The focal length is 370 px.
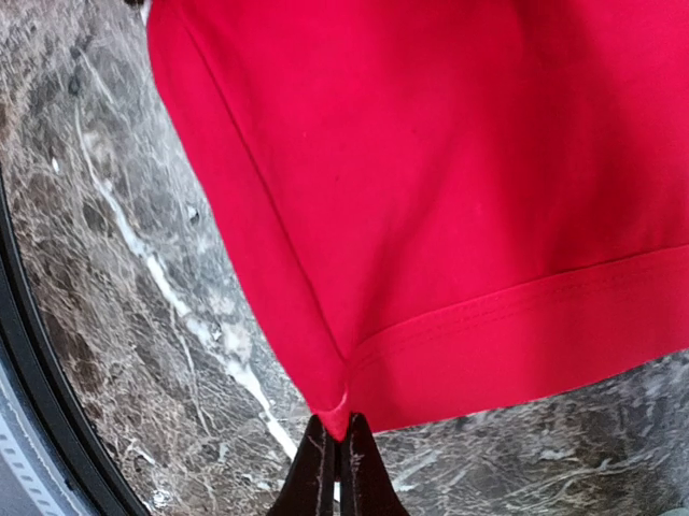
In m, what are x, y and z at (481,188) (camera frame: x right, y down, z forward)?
(0.040, -0.019, 0.093)

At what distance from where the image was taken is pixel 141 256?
11.8cm

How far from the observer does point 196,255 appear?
0.379 feet

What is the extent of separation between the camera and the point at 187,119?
103mm

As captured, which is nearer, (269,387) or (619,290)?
(619,290)

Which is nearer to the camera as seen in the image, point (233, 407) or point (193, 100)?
point (193, 100)

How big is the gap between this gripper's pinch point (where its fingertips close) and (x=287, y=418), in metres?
0.034

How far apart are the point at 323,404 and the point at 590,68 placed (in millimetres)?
131

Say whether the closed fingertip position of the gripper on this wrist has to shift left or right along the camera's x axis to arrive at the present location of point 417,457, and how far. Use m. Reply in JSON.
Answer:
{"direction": "right", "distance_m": 0.030}

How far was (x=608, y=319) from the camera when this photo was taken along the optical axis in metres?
0.092

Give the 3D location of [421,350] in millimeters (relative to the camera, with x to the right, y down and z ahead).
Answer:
(25, 27, 103)

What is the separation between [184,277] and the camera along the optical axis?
118mm

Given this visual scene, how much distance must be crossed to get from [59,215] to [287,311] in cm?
10.4

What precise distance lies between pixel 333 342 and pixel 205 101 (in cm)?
8.3

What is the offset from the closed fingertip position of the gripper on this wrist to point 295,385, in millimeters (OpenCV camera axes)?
(-13, -10, 23)

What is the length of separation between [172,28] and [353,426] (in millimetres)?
131

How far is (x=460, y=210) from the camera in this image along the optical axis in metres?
0.095

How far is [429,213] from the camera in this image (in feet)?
0.318

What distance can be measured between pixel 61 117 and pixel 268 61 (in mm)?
93

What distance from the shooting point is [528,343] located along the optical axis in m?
0.098

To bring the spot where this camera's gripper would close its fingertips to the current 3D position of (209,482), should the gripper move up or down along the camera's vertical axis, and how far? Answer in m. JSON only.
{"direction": "down", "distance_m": 0.045}

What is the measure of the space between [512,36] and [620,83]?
3.6 centimetres

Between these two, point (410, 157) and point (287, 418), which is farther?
point (287, 418)

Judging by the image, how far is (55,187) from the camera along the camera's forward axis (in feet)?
0.390

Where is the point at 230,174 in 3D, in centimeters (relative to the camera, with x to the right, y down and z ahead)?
(-3.1, -2.5, 10.4)
